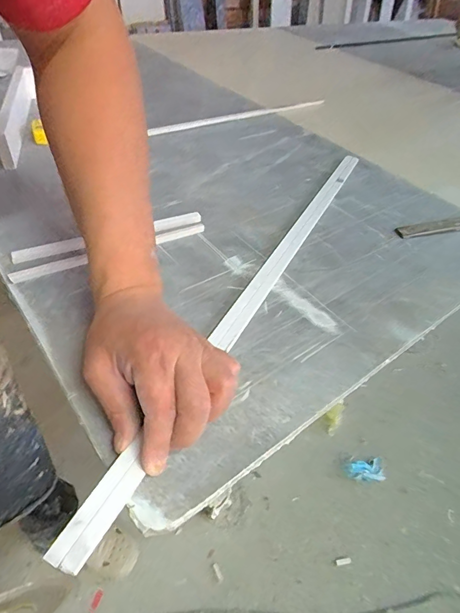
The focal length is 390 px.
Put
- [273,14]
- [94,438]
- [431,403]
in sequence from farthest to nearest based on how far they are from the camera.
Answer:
[273,14], [431,403], [94,438]

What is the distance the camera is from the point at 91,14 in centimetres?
28.6

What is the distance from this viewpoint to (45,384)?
3.538ft

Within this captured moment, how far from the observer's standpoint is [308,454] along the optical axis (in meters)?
1.104

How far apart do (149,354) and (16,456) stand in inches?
20.76

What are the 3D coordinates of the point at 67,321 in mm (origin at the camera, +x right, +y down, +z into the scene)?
(-151, 14, 360)

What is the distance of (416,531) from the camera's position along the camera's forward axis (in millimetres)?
985

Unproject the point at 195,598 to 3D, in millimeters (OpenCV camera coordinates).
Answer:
(-75, 644, 856)

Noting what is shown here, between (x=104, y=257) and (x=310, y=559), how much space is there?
94.0 cm

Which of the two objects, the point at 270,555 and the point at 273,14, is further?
the point at 273,14

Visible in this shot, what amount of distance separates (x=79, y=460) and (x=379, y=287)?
921 mm

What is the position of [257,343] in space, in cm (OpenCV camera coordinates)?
(2.6, 3.5, 36.6)

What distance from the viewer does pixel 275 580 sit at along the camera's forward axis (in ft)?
2.927

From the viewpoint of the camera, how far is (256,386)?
13.17 inches

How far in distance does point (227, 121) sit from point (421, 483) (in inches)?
41.54

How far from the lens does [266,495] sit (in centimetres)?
102.5

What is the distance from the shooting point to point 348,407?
1211 mm

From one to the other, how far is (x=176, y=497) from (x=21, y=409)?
0.472 meters

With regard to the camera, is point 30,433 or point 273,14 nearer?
point 30,433

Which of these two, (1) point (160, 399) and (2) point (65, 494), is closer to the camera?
(1) point (160, 399)

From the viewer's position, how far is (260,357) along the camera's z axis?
0.356 metres

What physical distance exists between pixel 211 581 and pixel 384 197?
888mm

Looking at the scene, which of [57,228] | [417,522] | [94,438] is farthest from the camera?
[417,522]
